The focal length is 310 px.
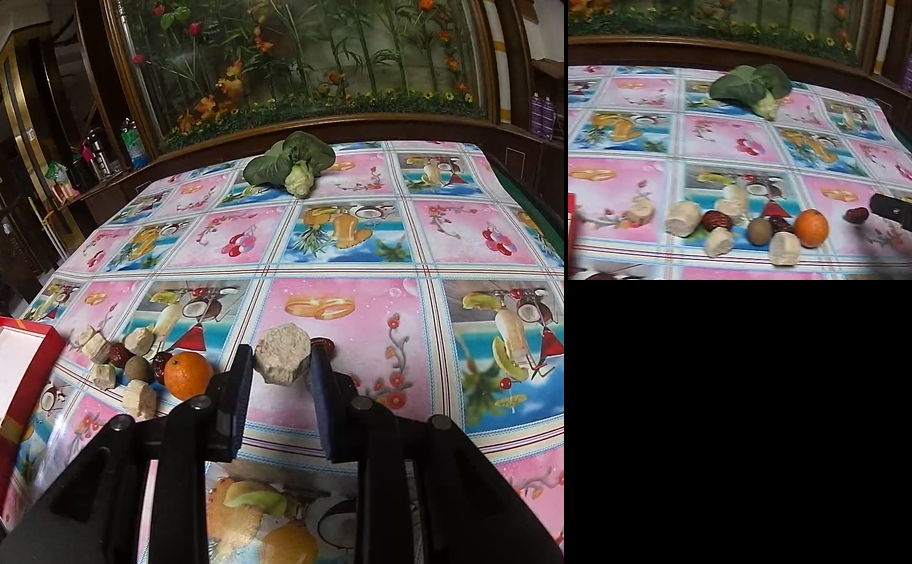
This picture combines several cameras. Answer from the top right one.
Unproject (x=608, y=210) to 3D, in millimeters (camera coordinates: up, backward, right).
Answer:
(-61, -255, -118)

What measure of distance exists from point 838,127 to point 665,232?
0.431m

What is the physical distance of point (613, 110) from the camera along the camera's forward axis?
452mm

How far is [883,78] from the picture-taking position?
1571 mm

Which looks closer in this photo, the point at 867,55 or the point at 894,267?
the point at 894,267

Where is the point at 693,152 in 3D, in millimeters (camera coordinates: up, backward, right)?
(-15, -375, -56)

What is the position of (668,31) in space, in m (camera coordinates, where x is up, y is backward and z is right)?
(0.495, -1.313, -0.291)

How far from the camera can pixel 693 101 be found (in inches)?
21.19

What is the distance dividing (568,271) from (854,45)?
1.578 m

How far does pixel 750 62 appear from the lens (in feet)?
4.442

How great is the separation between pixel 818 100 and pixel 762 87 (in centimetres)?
18.2

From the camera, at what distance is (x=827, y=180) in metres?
0.382

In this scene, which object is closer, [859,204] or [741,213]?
[741,213]

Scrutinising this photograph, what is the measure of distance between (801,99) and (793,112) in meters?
0.060

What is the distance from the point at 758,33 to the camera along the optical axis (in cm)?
138.7

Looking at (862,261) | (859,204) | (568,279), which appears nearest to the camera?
(568,279)

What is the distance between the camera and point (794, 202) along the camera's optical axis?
324mm

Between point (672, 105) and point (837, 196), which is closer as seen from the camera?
point (837, 196)

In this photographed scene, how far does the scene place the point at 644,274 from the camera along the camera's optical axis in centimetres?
20.1

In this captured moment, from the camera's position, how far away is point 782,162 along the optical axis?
15.61 inches

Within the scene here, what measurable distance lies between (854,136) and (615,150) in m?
0.425

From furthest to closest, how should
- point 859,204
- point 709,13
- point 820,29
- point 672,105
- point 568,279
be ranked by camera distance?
point 820,29, point 709,13, point 672,105, point 859,204, point 568,279

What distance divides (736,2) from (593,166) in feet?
4.042
